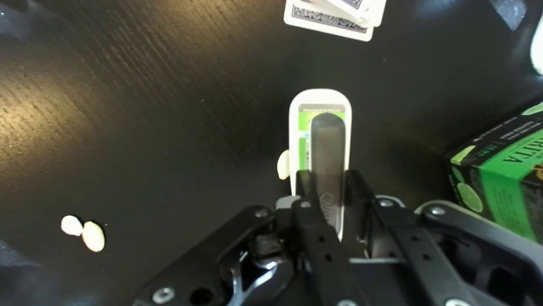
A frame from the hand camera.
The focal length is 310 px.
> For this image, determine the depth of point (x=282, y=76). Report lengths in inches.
Approximately 8.5 in
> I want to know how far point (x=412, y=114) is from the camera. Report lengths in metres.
Approximately 0.234 m
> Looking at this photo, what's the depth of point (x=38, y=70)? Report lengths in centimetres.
Approximately 19.5 cm
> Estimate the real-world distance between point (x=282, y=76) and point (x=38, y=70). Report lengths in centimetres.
Approximately 15.5 cm
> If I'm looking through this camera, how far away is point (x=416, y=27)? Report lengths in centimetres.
Approximately 22.2 cm
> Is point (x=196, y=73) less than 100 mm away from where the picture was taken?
Nope
